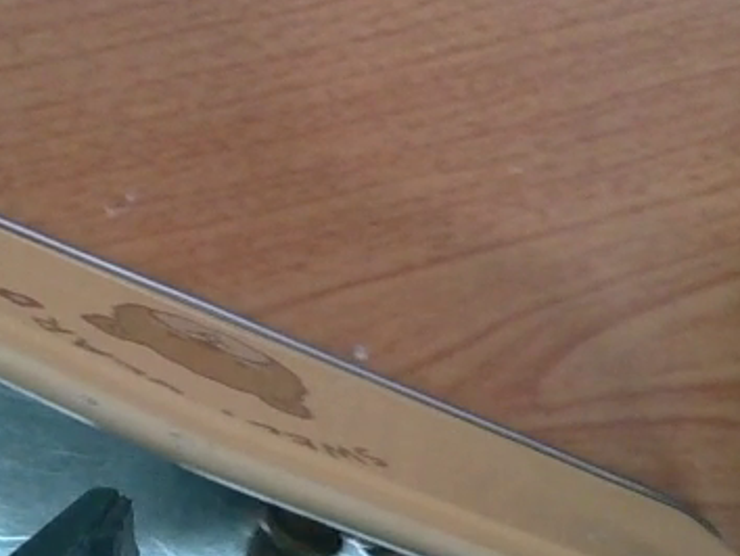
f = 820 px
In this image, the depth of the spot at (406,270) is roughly 0.116 metres.
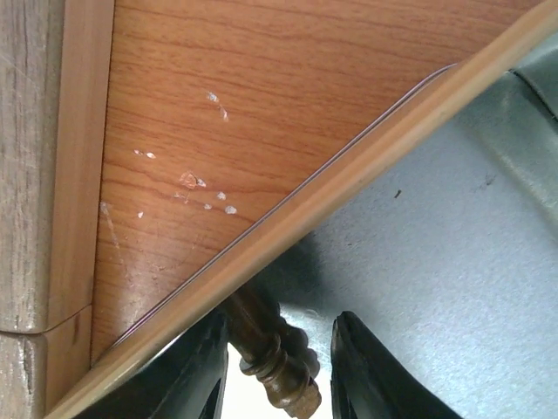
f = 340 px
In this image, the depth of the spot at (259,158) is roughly 0.109 metres.
